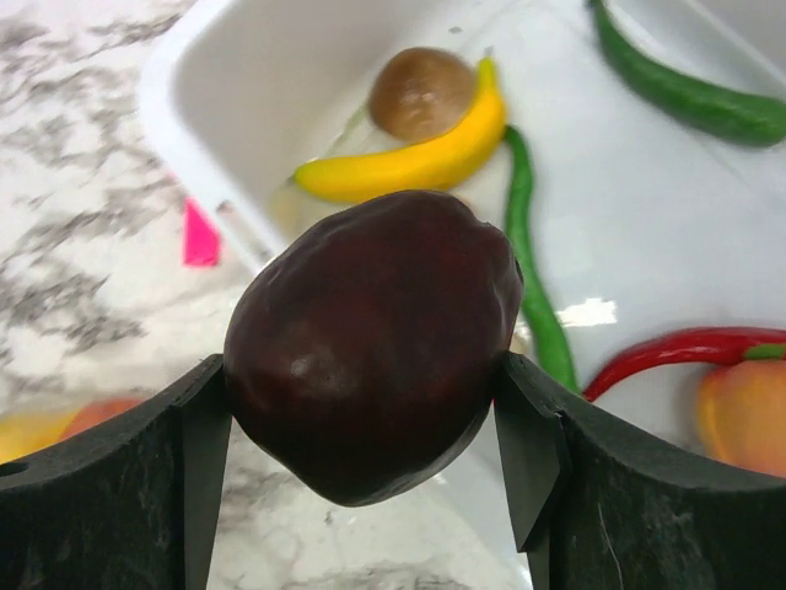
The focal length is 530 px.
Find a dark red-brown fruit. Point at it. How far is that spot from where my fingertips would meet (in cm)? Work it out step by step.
Where the fingertips would meet: pixel (368, 364), depth ≈ 14.9 cm
Dark red-brown fruit: pixel (372, 322), depth ≈ 11.1 cm
Ahead = object depth - fingertip depth = 11.1 - 14.9 = -3.8 cm
Right of the fingertips ≈ 0.3 cm
Down from the fingertips ≈ -1.3 cm
Total distance = sqrt(ahead^2 + right^2 + down^2) = sqrt((-3.8)^2 + 0.3^2 + (-1.3)^2) = 4.0 cm
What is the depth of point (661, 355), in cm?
33.2
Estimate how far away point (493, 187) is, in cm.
37.8
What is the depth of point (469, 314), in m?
0.121
